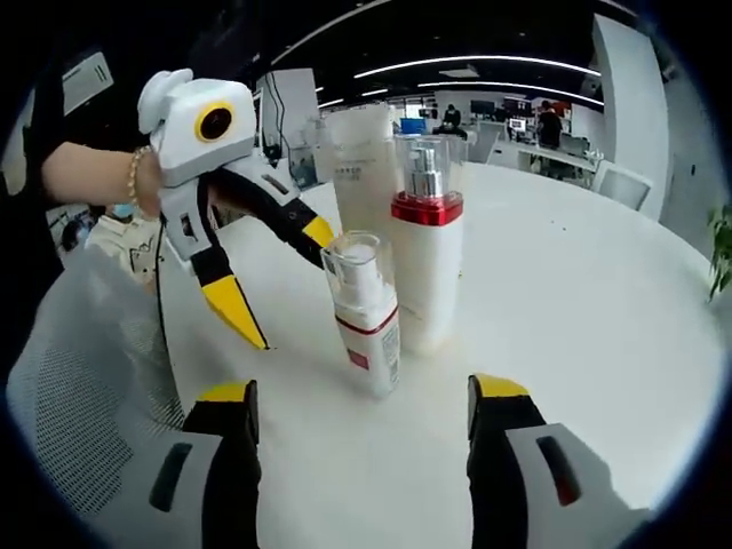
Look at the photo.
(1) Measure the spot at (555,283) to the spot at (347,435), straight line. [millimetres]
Solution: 291 millimetres.
(2) Roughly how far is the spot at (440,201) from the spot at (305,138) in the actual scene (millimetres)?
Solution: 4358 millimetres.
(3) Need to know the nearer one: the spot at (555,283) or the spot at (440,201).
Solution: The spot at (440,201).
(4) Depth reading at the spot at (492,429) (millimetres)?
Solution: 63 millimetres.
(5) Work out which of the spot at (475,154) and the spot at (525,110) is closer to the camera.
Solution: The spot at (475,154).
(6) Estimate, in the real 3D scene, the distance from the spot at (525,110) to the spot at (492,429). [millimetres]
Solution: 5438 millimetres.
